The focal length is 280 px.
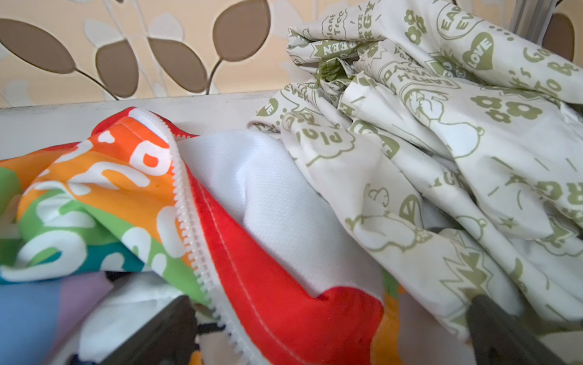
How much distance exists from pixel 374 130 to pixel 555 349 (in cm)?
13.3

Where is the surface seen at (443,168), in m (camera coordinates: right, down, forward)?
(0.090, -0.008, 0.155)

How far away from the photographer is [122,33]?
45.8 cm

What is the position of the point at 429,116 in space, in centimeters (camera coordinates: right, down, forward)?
(7.9, -3.5, 14.7)

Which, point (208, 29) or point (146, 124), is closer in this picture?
point (146, 124)

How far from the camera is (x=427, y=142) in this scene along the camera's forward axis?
0.539ft

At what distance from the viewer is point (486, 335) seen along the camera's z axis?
0.251 ft

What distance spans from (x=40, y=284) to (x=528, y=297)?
0.711 ft

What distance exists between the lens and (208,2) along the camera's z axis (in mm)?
413

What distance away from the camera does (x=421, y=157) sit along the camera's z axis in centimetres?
16.1

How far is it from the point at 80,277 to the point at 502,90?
24.2 cm

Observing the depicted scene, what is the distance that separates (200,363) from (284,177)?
85mm

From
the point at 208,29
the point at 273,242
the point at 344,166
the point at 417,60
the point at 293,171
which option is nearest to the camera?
the point at 344,166

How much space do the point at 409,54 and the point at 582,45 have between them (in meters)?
0.26

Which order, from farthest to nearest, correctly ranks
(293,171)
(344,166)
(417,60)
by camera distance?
(417,60)
(293,171)
(344,166)

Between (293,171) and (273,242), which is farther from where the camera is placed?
(293,171)

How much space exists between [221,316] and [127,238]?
0.174 feet

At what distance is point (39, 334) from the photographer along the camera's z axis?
118mm

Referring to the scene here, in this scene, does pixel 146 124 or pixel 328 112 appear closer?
pixel 146 124

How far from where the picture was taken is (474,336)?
8.4 centimetres

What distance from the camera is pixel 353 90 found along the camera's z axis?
0.580ft

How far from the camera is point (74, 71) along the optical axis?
510 millimetres

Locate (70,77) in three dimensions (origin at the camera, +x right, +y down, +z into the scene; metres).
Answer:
(-0.373, -0.172, 0.519)
